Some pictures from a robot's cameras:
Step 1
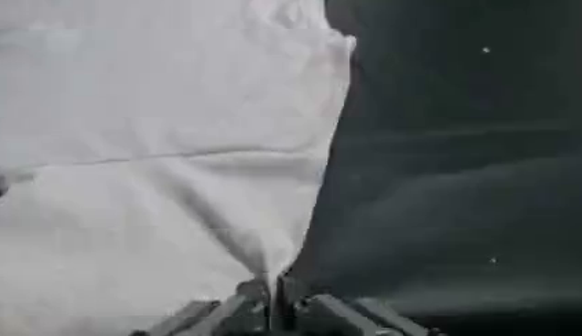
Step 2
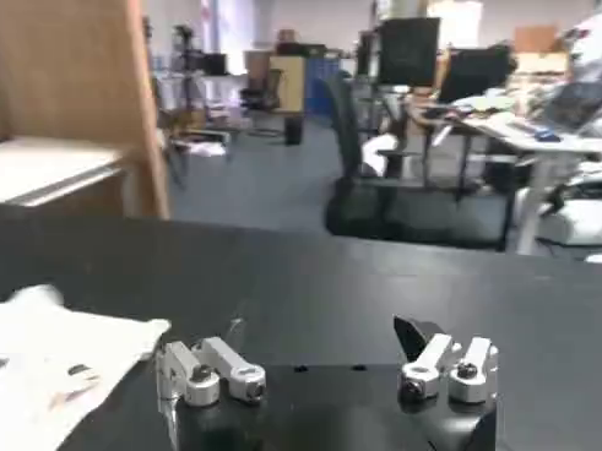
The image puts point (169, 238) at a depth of 60.9 centimeters.
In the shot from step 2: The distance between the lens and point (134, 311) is 43.1 centimeters.
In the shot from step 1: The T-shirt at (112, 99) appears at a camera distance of 32.2 centimeters.
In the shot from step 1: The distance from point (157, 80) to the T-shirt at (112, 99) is 4.0 centimeters.
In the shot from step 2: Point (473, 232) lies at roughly 281.0 centimeters from the camera.
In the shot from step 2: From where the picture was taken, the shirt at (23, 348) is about 33.7 centimeters away.
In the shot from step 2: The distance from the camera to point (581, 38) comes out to 238.5 centimeters.
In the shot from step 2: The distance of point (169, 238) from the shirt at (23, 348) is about 28.8 centimeters.
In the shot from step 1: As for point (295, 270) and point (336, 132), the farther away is point (336, 132).
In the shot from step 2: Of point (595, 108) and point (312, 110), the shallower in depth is point (595, 108).
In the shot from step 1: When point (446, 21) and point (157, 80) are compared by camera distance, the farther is point (446, 21).
